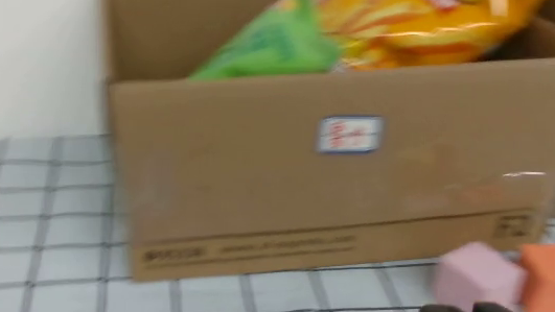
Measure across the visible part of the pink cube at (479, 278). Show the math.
True span ≈ 5.6 cm
Edges: (438, 264), (519, 293)
Span in pixels = √((519 - 438)² + (293 - 264)²) = 86 px
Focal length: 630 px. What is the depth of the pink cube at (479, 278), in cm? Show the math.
Depth = focal length · true span / span in pixels = 630 · 5.6 / 86 = 41.0 cm
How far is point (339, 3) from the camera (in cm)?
47.2
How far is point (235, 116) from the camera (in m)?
0.363
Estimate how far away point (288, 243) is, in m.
0.431
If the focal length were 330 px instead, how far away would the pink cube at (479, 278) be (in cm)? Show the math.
Depth = focal length · true span / span in pixels = 330 · 5.6 / 86 = 21.5 cm
